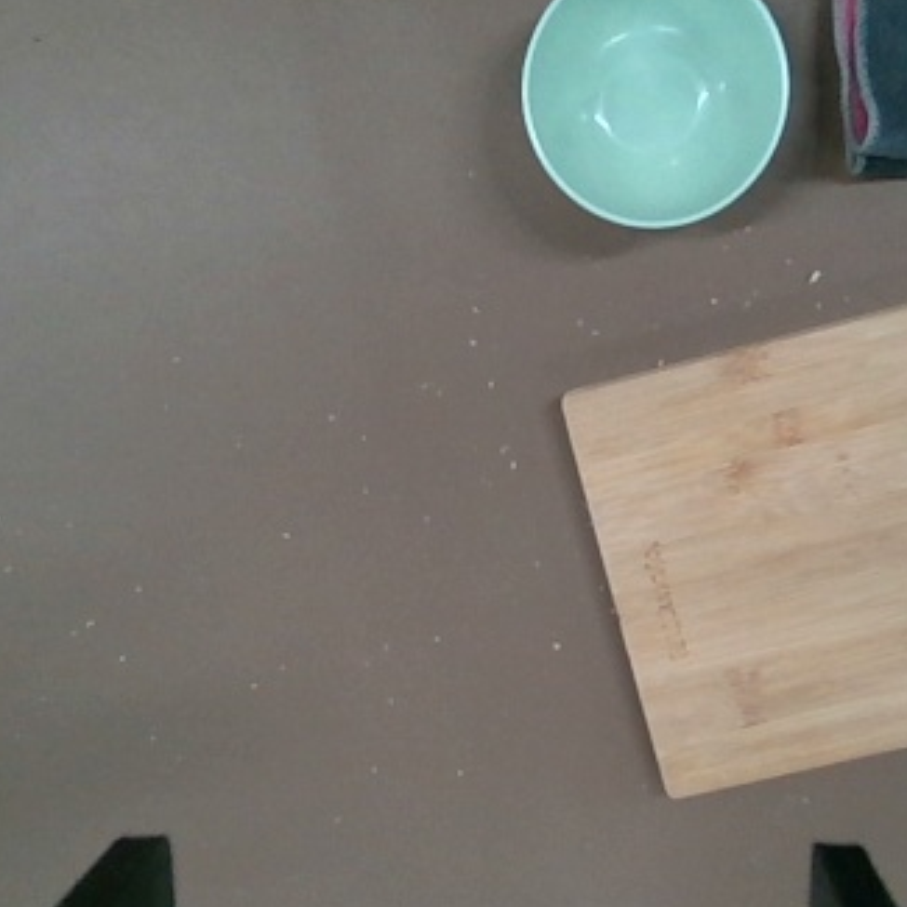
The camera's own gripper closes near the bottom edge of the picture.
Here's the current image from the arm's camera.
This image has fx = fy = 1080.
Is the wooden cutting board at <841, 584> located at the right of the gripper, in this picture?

yes

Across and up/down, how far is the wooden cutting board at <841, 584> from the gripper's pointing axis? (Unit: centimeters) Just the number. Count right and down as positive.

(15.8, 4.6)

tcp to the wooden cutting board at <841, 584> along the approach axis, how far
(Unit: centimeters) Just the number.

41.1

